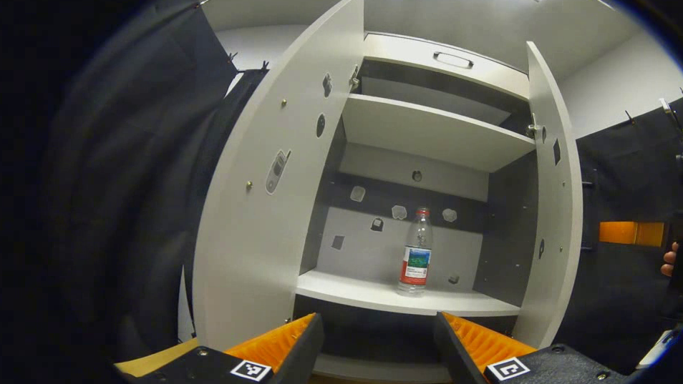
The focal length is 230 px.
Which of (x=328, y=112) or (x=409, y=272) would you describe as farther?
(x=409, y=272)

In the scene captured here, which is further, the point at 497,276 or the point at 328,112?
the point at 497,276

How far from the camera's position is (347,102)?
476mm

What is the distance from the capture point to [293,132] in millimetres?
256

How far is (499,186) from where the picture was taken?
1.800 ft

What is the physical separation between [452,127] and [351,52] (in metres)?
0.290

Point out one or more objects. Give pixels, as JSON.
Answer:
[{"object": "clear bottle", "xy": [414, 251]}]

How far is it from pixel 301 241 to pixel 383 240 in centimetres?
32.8

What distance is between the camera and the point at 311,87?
264mm

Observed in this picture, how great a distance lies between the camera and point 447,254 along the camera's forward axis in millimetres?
598

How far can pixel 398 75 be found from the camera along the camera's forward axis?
0.529m

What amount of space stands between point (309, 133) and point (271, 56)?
159.7cm

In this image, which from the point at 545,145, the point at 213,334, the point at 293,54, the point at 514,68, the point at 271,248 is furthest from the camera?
the point at 514,68

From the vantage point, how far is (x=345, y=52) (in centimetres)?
34.1

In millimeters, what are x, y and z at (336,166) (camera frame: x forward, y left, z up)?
(632, 14, 81)

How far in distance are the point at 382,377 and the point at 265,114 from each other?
0.544m

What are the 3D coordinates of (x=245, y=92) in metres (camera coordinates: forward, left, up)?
(1.001, 0.507, 0.575)

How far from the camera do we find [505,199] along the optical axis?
50.6 cm
